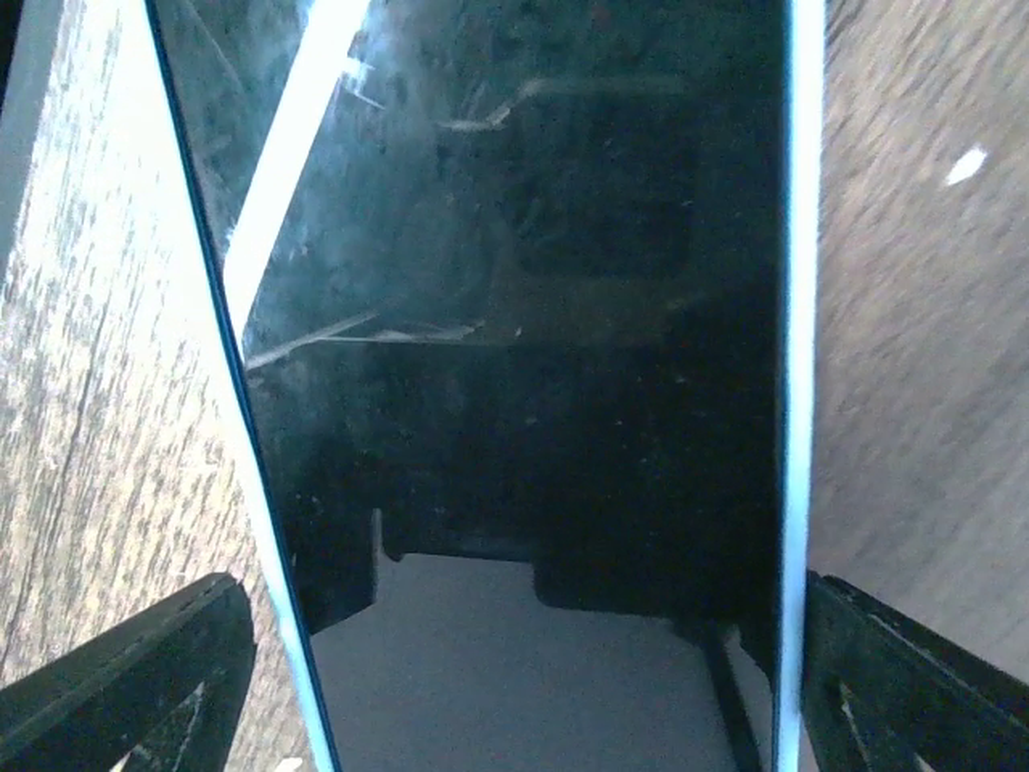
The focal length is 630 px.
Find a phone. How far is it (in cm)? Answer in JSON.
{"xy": [505, 229], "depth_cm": 8.2}
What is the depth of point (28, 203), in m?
0.090
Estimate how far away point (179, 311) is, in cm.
9.3
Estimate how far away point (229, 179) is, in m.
0.084
